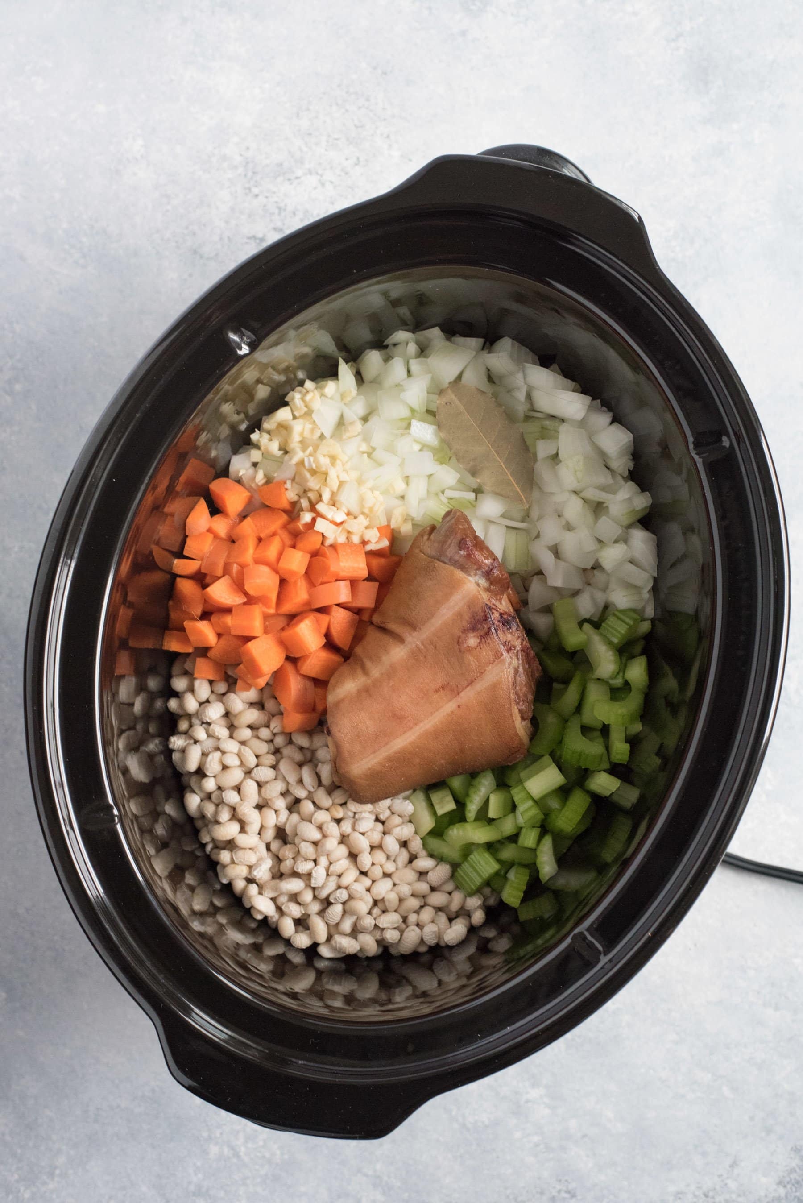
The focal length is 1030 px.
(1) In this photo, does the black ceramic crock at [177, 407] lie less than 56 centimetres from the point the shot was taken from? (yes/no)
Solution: Yes
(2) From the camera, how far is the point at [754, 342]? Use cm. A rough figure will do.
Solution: I'd estimate 52 centimetres.
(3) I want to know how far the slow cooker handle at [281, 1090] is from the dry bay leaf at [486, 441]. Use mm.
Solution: Close to 280 millimetres.
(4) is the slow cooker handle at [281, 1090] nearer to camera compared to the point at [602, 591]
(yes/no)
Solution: Yes
